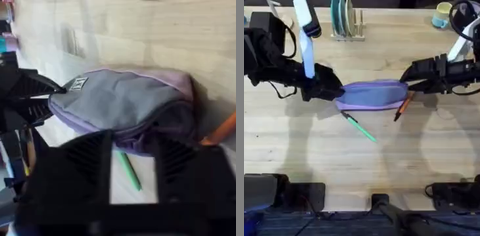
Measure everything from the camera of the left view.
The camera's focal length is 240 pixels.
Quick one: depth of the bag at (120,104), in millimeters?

230 millimeters.

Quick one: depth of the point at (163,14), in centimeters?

23.8 centimeters.

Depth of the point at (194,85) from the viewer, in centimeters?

22.7 centimeters.

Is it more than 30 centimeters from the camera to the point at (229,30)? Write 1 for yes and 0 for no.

0

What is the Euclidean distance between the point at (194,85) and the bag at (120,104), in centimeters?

7.3 centimeters.

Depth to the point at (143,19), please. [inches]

10.5 inches.

